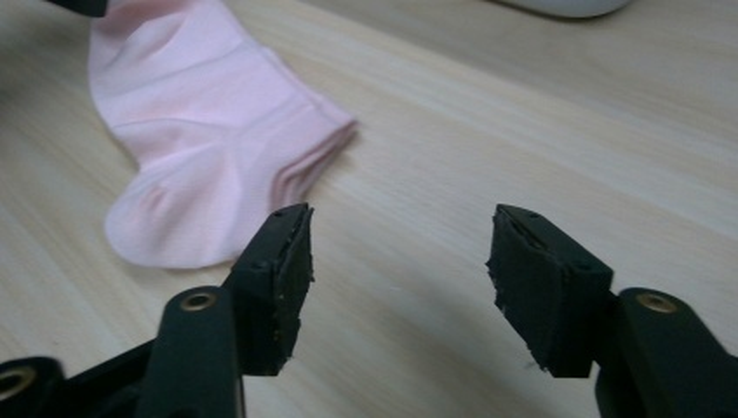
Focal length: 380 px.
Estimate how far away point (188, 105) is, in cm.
18.5
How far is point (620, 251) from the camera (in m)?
0.129
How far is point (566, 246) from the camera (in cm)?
7.5
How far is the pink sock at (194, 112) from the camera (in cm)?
18.6
